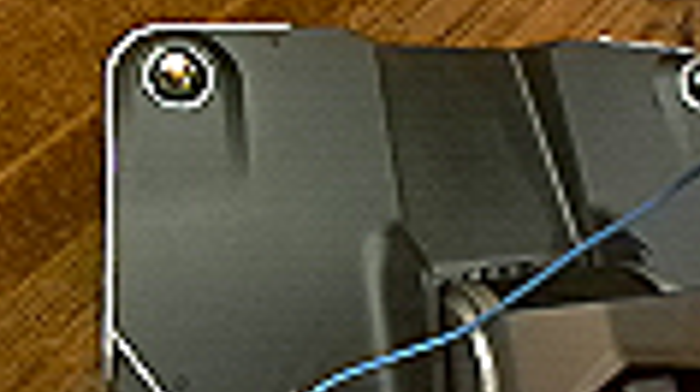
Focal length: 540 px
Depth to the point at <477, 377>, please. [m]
about 0.346 metres

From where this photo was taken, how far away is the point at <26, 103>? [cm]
about 68.5 centimetres

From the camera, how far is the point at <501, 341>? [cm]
about 33.8 centimetres

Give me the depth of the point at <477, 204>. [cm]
about 49.9 centimetres

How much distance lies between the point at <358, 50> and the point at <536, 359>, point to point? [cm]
about 30.0 centimetres

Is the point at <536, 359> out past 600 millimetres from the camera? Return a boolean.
false

